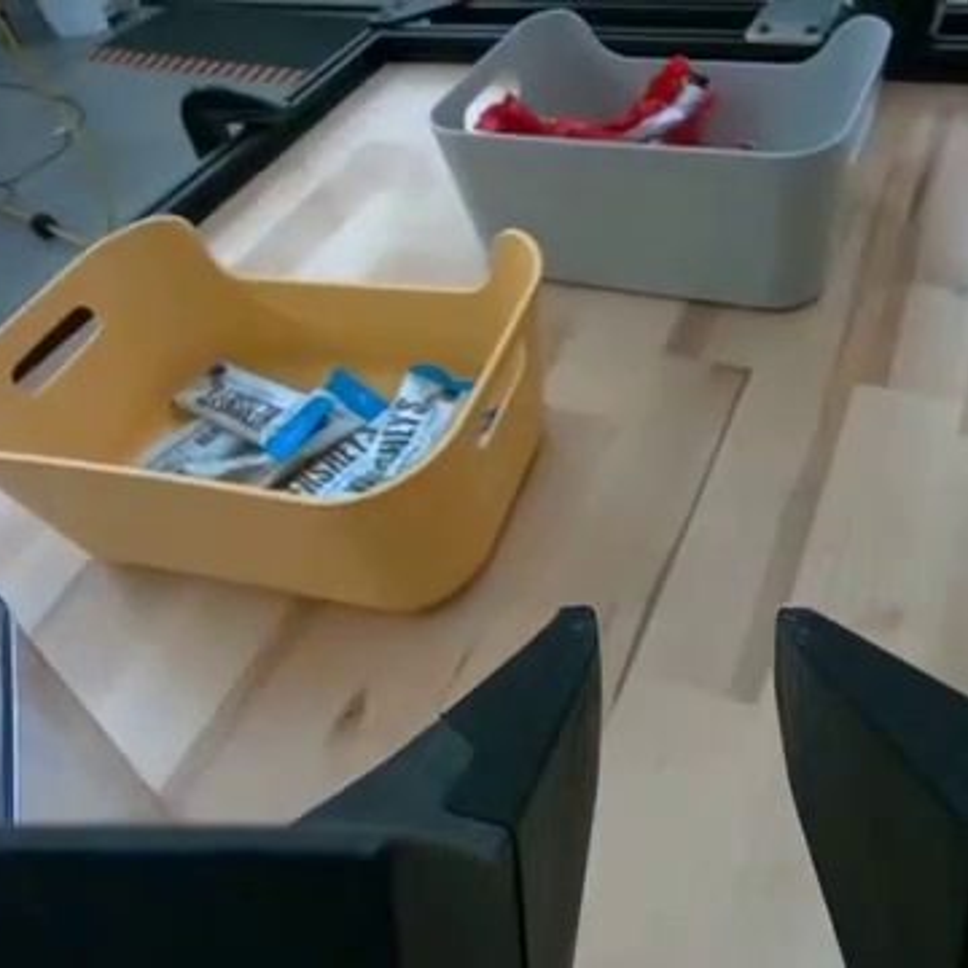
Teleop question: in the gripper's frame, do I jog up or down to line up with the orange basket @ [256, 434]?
down
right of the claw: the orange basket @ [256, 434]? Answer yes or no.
no
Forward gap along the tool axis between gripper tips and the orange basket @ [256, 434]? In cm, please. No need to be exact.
approx. 25 cm
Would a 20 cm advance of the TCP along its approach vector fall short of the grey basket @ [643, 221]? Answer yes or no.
yes
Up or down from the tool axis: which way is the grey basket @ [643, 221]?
up
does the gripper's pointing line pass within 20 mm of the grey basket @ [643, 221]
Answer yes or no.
no
